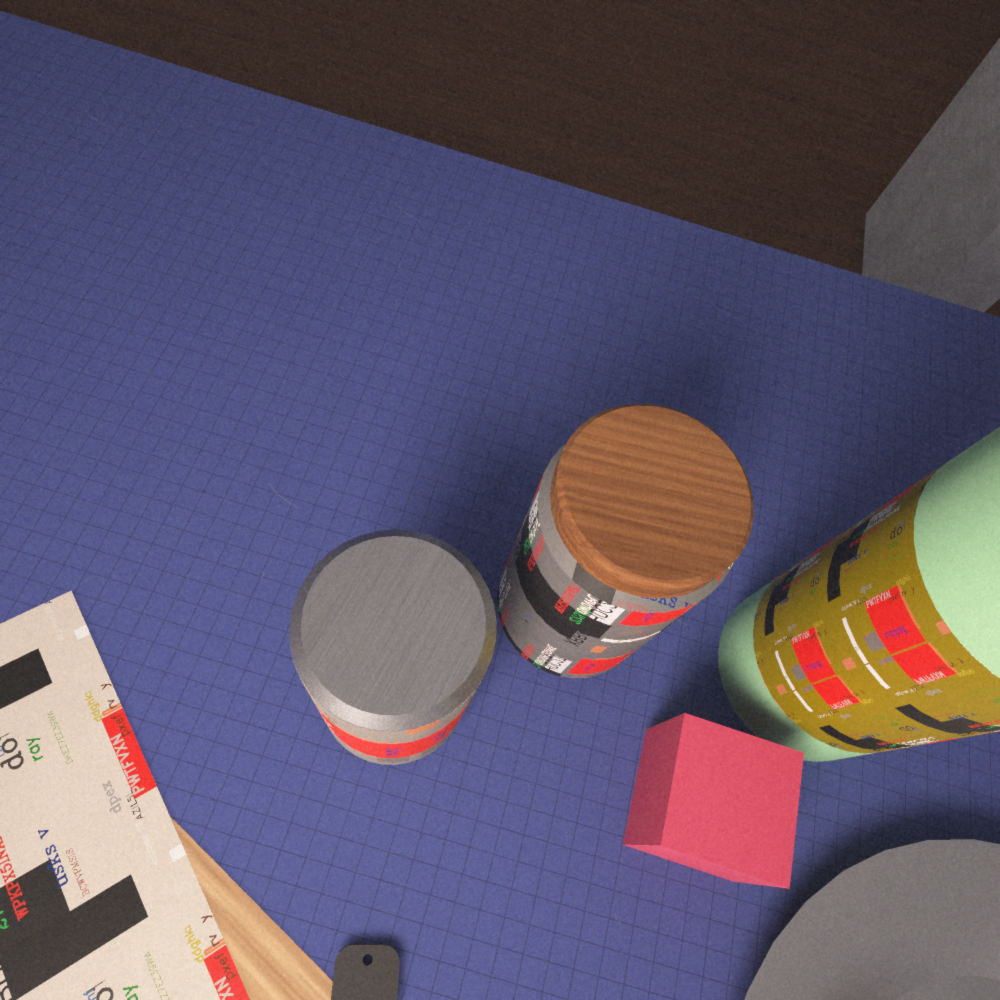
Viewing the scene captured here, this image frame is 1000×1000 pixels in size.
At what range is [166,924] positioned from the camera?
0.293 meters

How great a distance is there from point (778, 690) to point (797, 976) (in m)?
0.114

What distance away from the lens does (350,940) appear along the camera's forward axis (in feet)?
0.984

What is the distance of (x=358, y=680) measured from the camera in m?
0.224

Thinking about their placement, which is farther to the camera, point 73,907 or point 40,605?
point 40,605

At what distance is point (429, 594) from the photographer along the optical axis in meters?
0.238

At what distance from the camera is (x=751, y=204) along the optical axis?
1.477m

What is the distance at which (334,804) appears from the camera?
0.320 metres

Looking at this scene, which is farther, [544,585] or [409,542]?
[544,585]

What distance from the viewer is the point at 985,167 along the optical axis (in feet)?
3.598

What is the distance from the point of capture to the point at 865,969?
31.1cm

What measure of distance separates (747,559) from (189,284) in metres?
0.349

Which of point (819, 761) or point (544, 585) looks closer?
point (544, 585)

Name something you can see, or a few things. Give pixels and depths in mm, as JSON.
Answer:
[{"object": "block", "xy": [716, 801], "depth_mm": 291}]

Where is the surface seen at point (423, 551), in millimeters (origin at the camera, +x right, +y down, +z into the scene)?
(-25, 17, 244)

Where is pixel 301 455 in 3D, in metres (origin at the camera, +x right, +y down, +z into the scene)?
(-0.104, -0.023, 0.387)

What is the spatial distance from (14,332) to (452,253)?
247 millimetres

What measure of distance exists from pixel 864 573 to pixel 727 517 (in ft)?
0.182
